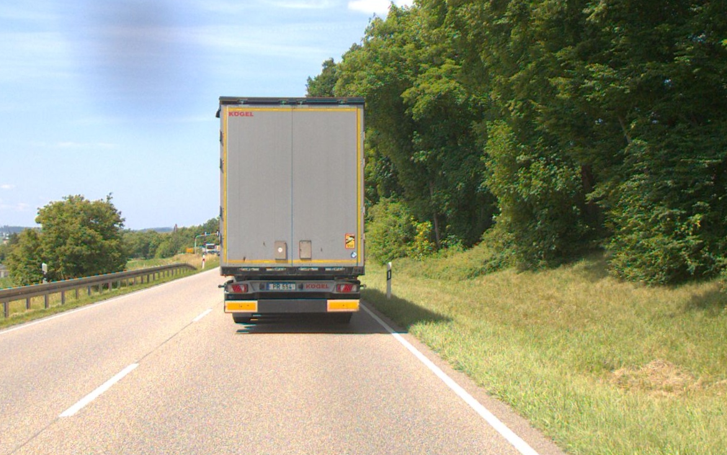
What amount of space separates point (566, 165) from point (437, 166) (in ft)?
62.1

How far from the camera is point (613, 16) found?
23.9 metres

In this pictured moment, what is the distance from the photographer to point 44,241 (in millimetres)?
43420

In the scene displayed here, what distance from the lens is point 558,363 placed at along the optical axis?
13448 mm

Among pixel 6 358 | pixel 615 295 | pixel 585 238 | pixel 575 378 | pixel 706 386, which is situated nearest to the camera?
pixel 575 378

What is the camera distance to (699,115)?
924 inches

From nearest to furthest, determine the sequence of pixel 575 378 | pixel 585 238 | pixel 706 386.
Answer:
pixel 575 378 → pixel 706 386 → pixel 585 238

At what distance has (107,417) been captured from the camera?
8.85 m

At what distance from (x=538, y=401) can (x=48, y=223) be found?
37488mm

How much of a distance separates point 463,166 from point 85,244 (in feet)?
61.3

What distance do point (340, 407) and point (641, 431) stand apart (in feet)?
9.73

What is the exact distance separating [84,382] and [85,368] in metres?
1.37

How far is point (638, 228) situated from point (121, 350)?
1470 cm

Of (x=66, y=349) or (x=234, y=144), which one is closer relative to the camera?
(x=66, y=349)

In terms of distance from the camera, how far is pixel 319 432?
8247 millimetres

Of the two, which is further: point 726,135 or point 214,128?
point 726,135

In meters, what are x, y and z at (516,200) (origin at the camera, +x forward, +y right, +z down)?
(37.46, 5.65, -0.93)

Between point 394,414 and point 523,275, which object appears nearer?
point 394,414

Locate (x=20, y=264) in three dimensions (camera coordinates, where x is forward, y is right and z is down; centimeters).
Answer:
(4534, -1574, 161)

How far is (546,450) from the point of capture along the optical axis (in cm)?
770

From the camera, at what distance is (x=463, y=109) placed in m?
49.3

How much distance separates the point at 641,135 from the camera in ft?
79.2

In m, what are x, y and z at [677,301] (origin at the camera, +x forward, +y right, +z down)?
(20.47, 6.33, 1.44)
